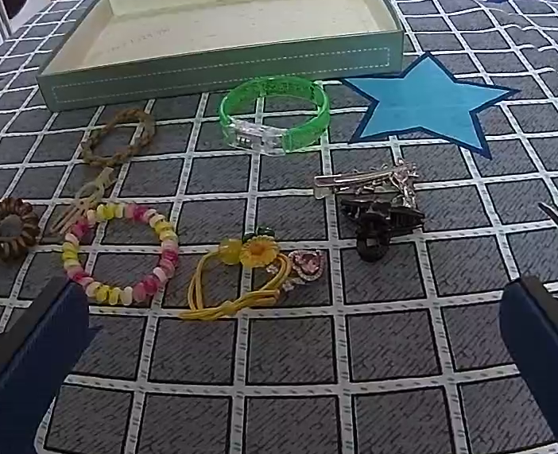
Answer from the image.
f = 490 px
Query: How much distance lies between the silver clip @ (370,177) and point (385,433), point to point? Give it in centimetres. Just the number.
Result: 14.0
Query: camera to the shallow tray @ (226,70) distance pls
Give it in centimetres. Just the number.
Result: 34.1
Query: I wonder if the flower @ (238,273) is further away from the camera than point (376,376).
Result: yes
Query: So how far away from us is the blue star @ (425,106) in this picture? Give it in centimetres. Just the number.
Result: 31.8
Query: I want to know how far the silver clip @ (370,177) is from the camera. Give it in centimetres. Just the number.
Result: 26.4
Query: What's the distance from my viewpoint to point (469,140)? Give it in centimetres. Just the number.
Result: 28.8
